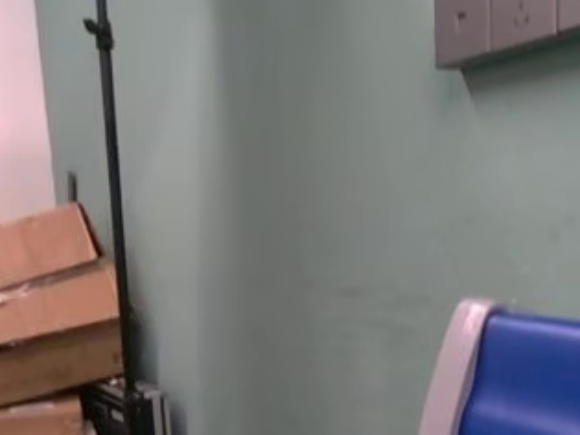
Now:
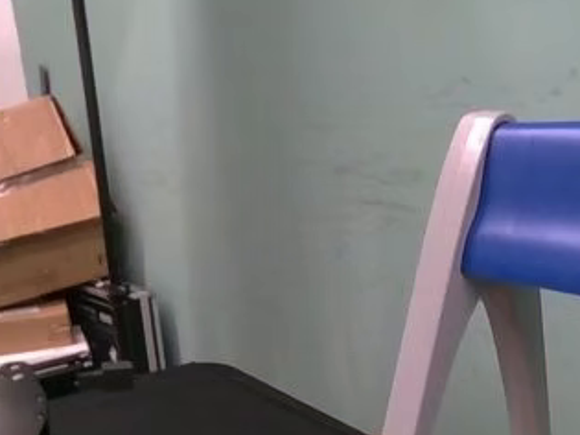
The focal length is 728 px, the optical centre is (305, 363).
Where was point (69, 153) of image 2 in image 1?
[91, 257]
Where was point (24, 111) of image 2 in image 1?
[52, 217]
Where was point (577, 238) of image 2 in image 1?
[562, 427]
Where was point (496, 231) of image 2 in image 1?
[489, 412]
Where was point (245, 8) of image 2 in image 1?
[265, 137]
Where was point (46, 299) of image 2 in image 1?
[61, 395]
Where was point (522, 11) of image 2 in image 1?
[521, 162]
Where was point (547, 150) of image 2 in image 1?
[535, 344]
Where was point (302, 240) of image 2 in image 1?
[313, 354]
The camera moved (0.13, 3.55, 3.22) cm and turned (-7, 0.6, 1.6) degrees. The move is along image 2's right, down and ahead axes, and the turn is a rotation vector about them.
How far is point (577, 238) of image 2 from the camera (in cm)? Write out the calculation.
Match in image 1: (562, 427)
Lens distortion: small
Corrected for the turn = (562, 427) rotated by (7, -0.6, -1.6) degrees = (553, 331)
Disparity in y = 331 - 238 = 93 px
Pixels from centre = 331 - 363 = -32 px
Depth = (focal length * move down - pixels from centre * move ahead) / disparity = (728 * 3.55 - (-32) * 3.22) / 93 = (2584.4 - (-103.04)) / 93 = 2687.44 / 93 = 28.9 cm
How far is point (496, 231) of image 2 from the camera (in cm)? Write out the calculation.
Match in image 1: (489, 412)
Lens distortion: small
Corrected for the turn = (489, 412) rotated by (7, -0.6, -1.6) degrees = (481, 318)
Disparity in y = 318 - 231 = 87 px
Pixels from centre = 318 - 363 = -45 px
Depth = (focal length * move down - pixels from centre * move ahead) / disparity = (728 * 3.55 - (-45) * 3.22) / 87 = (2584.4 - (-144.9)) / 87 = 2729.3 / 87 = 31.4 cm
